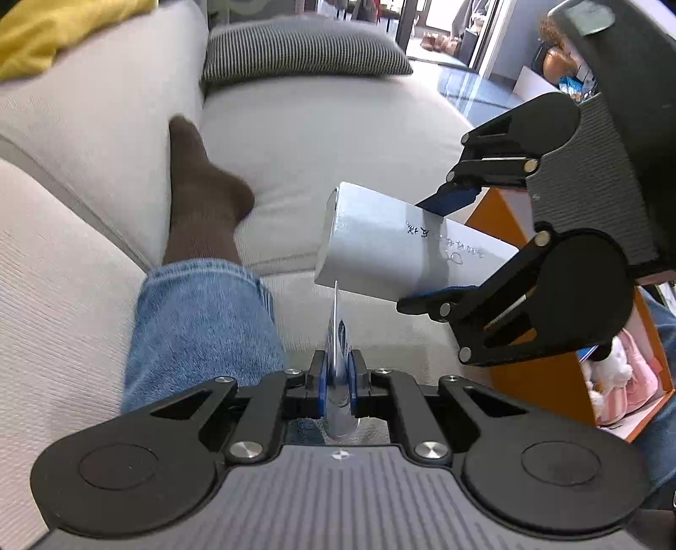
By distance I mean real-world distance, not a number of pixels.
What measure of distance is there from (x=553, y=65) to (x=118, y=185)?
10.001ft

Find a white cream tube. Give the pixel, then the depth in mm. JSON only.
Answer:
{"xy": [336, 338], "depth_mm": 141}

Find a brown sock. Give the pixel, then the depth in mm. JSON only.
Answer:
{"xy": [203, 198], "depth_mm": 359}

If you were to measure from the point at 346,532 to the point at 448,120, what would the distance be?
2.553ft

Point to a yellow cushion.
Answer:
(50, 30)

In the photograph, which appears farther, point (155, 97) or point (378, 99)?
point (378, 99)

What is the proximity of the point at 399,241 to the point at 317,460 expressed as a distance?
0.557 ft

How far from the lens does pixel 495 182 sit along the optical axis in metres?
0.173

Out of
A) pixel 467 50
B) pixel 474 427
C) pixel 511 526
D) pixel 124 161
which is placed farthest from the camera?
pixel 467 50

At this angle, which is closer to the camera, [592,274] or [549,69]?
[592,274]

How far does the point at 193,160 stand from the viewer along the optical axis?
1.262 ft

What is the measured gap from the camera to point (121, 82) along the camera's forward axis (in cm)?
26.3

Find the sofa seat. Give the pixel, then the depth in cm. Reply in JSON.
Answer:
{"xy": [320, 140], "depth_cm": 50.8}

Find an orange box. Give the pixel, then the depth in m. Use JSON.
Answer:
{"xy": [562, 380], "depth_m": 0.206}

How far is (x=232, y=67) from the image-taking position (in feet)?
1.841

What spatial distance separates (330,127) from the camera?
0.533 meters

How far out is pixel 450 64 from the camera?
2.348m

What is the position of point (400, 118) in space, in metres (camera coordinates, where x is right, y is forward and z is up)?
(0.125, 0.596, 0.349)

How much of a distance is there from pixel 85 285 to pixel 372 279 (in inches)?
8.58

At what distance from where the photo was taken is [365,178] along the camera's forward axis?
0.464 metres

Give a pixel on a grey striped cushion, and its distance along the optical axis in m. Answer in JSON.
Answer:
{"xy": [304, 50], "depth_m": 0.590}

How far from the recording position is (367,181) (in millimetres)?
462

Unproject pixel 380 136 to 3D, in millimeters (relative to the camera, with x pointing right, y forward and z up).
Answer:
(72, 540, 274)
